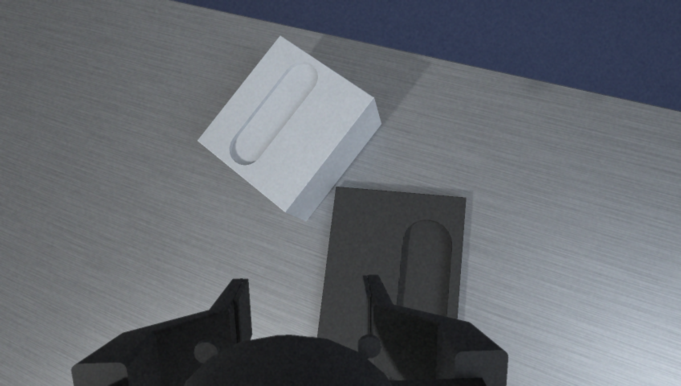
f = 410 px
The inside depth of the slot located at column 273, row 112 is 0.004 m.
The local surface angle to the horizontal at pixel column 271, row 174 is 0°.
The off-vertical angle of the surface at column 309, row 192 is 0°.
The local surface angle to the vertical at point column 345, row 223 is 90°.
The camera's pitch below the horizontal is 75°.
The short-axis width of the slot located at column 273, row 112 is 0.026 m.
